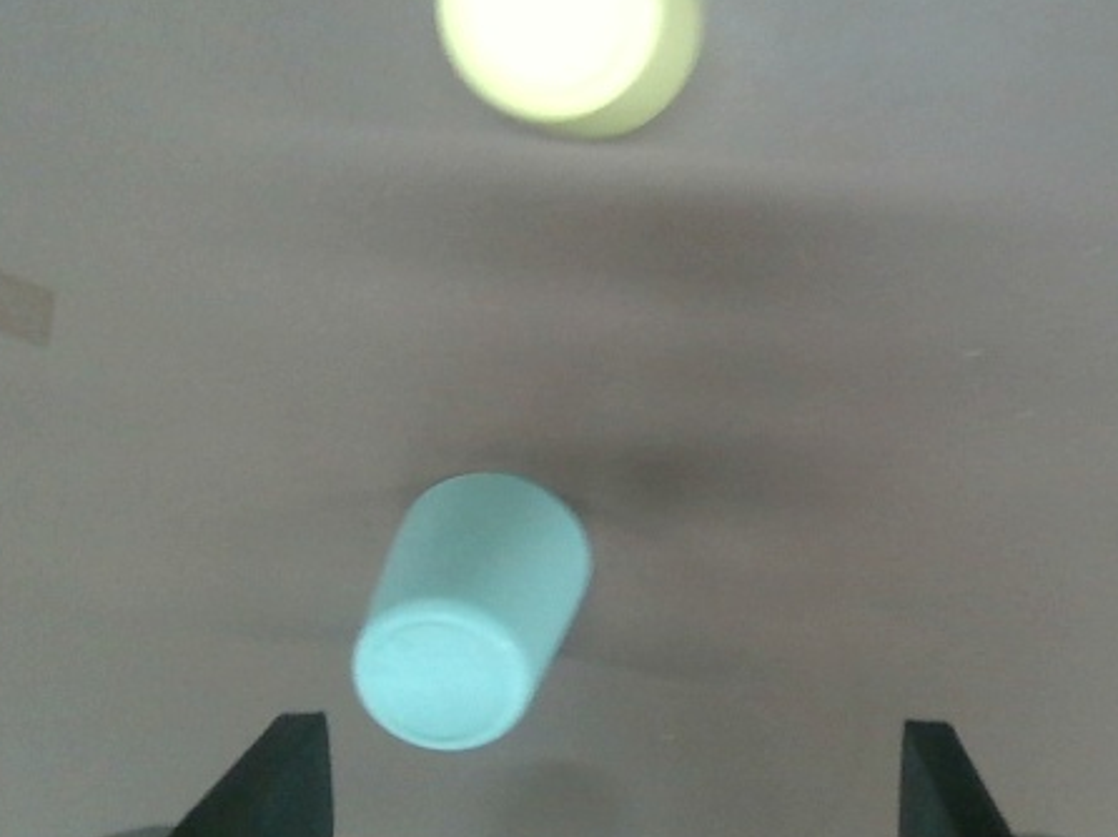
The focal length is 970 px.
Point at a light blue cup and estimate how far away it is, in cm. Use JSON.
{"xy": [487, 572], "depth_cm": 31.2}
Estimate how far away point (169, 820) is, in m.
0.42
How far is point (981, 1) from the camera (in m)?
0.31
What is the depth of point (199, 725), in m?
0.40
